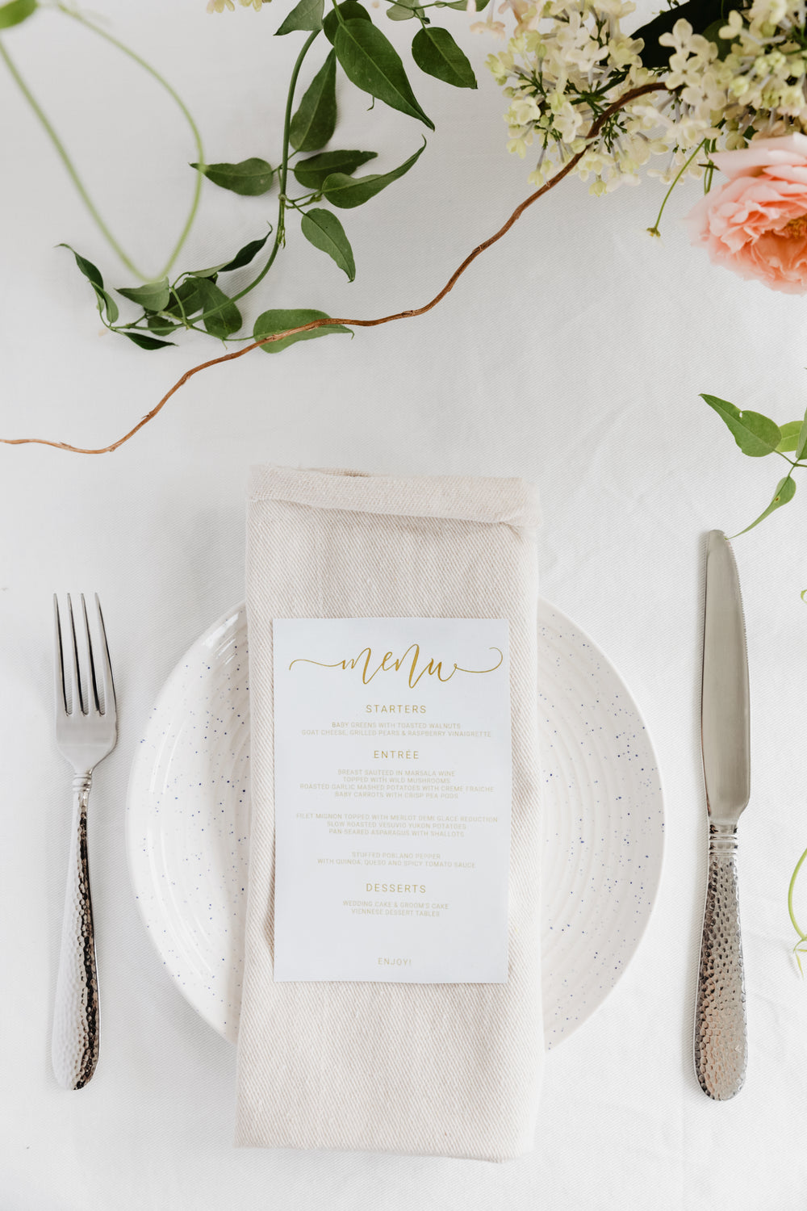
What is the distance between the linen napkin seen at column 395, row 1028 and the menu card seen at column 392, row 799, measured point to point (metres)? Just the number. 0.091
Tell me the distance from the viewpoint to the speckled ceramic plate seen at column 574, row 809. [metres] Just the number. 0.449
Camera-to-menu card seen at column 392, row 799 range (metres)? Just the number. 0.433
